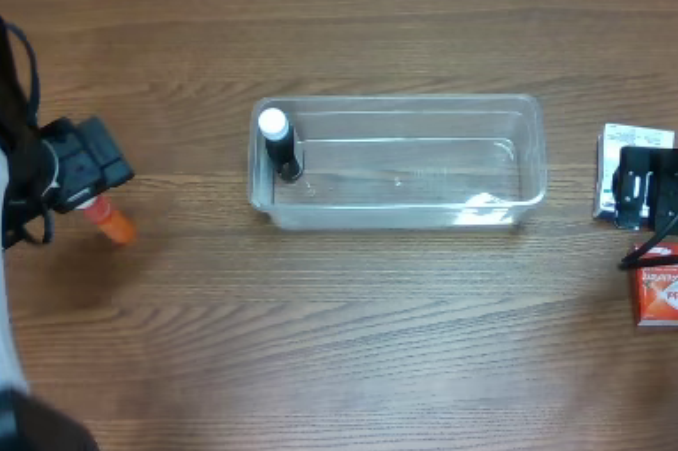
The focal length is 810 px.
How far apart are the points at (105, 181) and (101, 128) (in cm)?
6.0
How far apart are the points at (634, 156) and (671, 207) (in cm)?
4.9
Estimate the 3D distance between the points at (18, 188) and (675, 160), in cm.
50.7
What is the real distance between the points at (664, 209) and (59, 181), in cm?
48.5
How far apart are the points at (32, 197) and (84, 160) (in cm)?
5.6
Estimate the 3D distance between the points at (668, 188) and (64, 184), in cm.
48.9
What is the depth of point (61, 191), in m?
0.672
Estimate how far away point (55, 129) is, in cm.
68.6
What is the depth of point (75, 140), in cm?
68.5
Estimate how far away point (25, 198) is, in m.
0.640
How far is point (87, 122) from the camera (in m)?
0.718
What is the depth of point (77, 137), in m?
0.686
